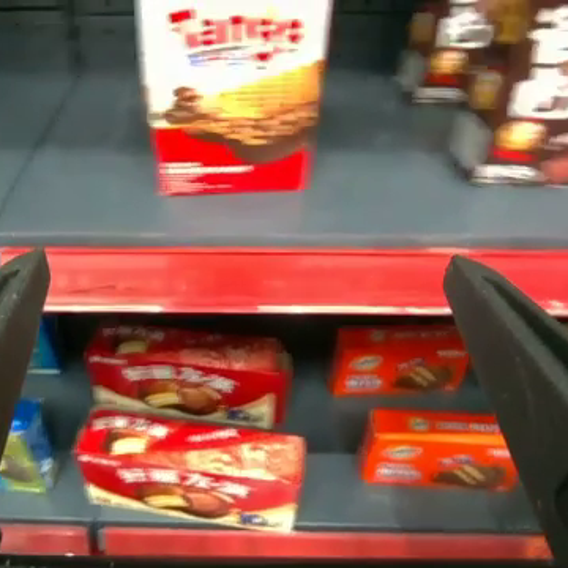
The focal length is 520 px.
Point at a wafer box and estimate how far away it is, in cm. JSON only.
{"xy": [232, 87], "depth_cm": 32.8}
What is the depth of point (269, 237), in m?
0.33
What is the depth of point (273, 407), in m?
0.67
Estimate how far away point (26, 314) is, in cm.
10.7
